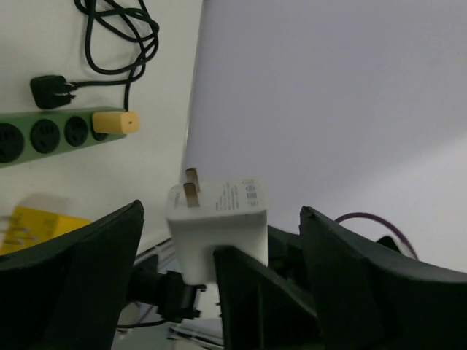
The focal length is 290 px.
1. To the gripper's fingertips, which is closer: the black plug at pixel (51,90) or the white plug at pixel (211,215)?
white plug
2. Answer farther or closer: relative to the camera, which way must the white plug at pixel (211,215) move to reach the yellow block at pixel (33,226)?
farther
3. From the green power strip, is the white plug at pixel (211,215) down or up in the frame?
down
4. Seen in the photo, is the white plug at pixel (211,215) positioned left or right of the yellow block at pixel (33,226)?
right
5. Across the image, toward the green power strip, which way does the white plug at pixel (211,215) need to go? Left or right?
left
